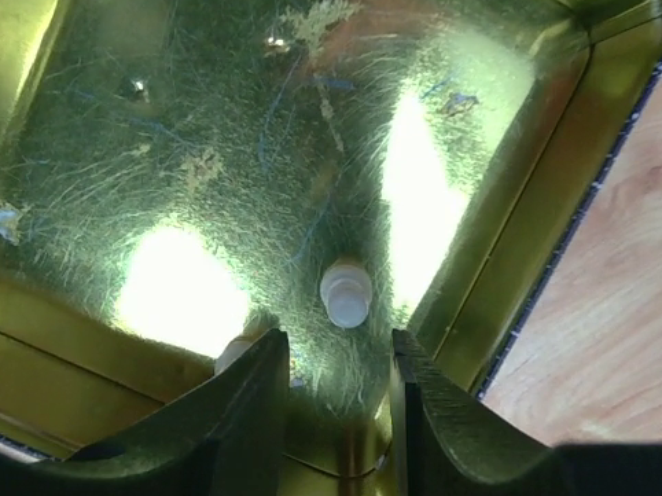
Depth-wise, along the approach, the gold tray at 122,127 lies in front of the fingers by 6.8 cm.
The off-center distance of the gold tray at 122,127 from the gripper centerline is 6.8 cm to the left.
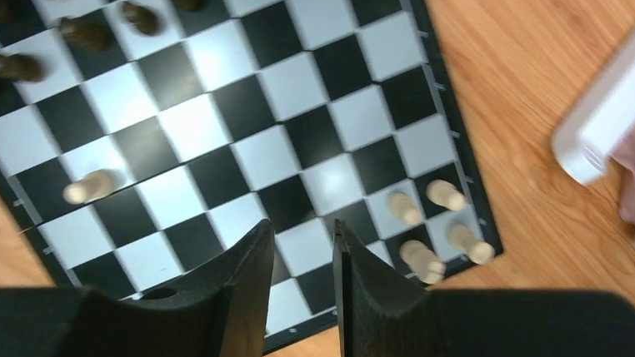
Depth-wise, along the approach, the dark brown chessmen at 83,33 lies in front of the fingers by 9.1 cm.
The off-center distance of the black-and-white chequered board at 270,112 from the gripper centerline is 2.2 cm to the left.
